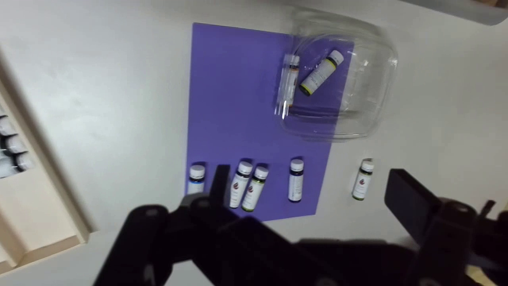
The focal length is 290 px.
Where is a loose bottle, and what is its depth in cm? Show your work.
Pixel: (362, 183)
Opposite edges: (356, 199), (369, 158)
Size in pixels = sqrt((369 - 356)^2 + (199 - 158)^2) = 43 px
Physical size: about 9.0 cm
Depth = focal length * physical size / size in pixels = 290 * 9.0 / 43 = 60.7 cm
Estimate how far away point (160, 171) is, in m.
0.446
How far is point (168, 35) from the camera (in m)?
0.379
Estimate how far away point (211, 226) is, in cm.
10.1
